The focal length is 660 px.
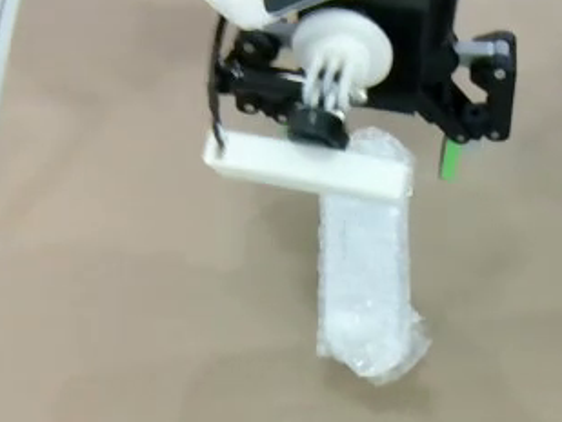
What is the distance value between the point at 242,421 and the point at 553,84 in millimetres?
396

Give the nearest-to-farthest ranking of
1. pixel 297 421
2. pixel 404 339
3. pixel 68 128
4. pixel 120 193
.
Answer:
pixel 404 339, pixel 297 421, pixel 120 193, pixel 68 128

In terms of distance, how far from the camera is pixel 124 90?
60.4 cm

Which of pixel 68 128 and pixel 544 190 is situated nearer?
pixel 544 190

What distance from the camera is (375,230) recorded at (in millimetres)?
433

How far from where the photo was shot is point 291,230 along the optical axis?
526mm

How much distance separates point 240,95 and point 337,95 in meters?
0.12

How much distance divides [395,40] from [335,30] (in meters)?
0.04

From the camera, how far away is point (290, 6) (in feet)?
0.75

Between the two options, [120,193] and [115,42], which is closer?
[120,193]

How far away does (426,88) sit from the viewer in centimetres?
31.1

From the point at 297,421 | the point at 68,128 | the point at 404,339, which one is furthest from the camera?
the point at 68,128

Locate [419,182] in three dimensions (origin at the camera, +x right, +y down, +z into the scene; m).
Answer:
(0.111, -0.024, 0.531)

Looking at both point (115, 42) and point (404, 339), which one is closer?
point (404, 339)

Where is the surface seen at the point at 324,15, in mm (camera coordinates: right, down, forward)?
(15, -77, 255)

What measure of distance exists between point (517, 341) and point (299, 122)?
0.996 ft

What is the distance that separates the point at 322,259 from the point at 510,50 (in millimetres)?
189

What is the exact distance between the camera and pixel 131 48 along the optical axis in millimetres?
626

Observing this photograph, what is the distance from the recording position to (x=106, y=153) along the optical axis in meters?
0.58

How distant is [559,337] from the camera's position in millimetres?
465

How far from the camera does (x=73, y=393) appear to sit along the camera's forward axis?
1.608 feet

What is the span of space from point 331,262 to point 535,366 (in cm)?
17.7

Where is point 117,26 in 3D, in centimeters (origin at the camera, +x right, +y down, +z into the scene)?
(-16.7, -18.6, 64.1)
